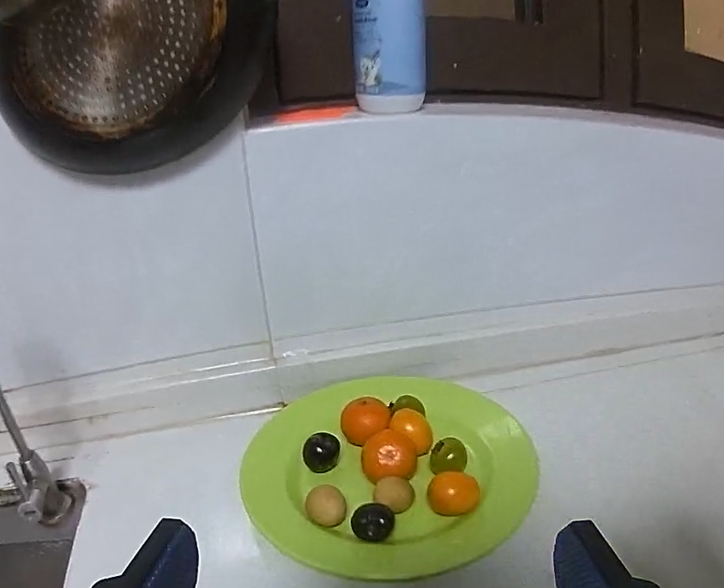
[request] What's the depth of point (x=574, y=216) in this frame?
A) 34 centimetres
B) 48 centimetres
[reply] B
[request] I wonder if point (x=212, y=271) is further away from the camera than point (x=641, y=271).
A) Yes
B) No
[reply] B
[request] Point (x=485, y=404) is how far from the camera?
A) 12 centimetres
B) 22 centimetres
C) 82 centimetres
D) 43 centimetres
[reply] D
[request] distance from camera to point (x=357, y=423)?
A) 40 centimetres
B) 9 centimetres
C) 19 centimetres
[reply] A
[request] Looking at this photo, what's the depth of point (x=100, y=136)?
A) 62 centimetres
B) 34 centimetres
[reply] B
